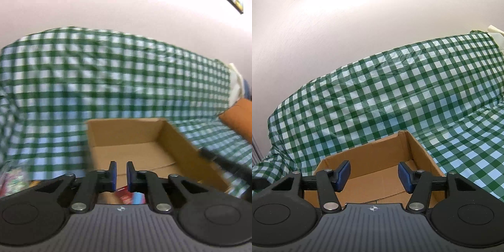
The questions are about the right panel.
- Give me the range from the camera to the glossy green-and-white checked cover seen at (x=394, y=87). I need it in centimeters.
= 63.2
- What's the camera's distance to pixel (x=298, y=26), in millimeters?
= 687
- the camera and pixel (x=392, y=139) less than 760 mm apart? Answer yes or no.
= yes
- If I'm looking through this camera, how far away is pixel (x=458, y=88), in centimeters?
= 60.3
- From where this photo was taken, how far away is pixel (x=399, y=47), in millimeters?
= 641
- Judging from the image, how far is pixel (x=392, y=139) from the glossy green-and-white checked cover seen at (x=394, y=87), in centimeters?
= 29.3
